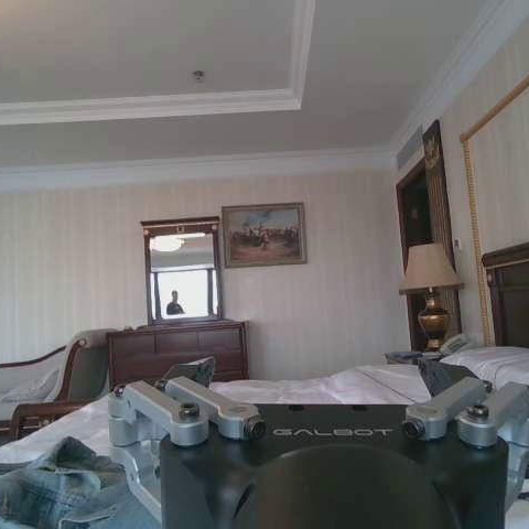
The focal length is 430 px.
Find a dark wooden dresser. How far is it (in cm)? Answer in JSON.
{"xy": [141, 353], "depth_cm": 361.2}
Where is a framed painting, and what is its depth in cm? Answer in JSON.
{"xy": [263, 236], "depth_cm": 424.8}
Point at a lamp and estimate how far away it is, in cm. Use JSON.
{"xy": [428, 272], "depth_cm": 284.7}
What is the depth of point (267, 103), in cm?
334.1
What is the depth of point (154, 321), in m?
4.069
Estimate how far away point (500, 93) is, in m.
2.357
